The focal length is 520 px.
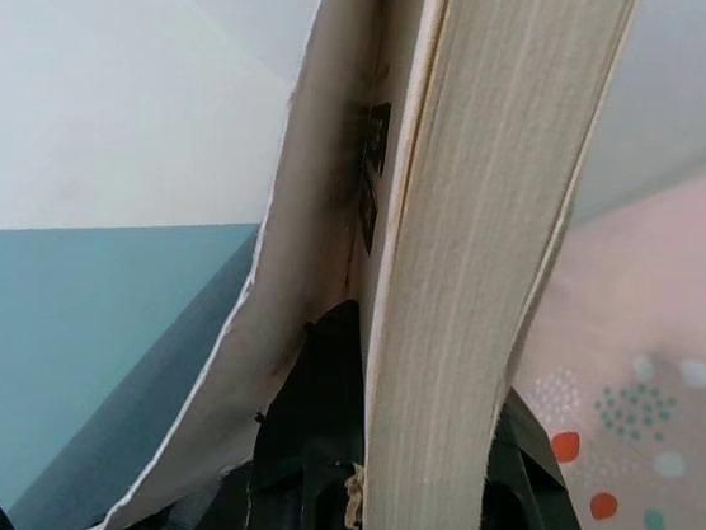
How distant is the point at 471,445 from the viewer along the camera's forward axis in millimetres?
62

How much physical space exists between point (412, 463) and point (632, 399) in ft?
1.48

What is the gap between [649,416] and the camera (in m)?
0.42

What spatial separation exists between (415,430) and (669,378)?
44.8 centimetres

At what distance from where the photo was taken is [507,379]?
6.3cm

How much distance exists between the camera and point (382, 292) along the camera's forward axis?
0.06 metres

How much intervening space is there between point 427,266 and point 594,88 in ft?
0.08

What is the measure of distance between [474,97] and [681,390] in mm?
444

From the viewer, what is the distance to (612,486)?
0.40 meters

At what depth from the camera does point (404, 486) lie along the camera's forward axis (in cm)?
6.2

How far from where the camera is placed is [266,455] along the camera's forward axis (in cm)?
6.9

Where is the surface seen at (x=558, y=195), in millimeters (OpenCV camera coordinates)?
(22, -8, 58)

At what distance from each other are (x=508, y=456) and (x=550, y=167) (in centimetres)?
3.9

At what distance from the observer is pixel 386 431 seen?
6.1cm

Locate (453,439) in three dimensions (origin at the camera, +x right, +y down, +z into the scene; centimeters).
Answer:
(1.2, 2.0, 6.2)

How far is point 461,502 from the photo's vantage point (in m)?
0.06

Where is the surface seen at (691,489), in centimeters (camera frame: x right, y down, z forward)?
(22.4, 14.9, 35.4)
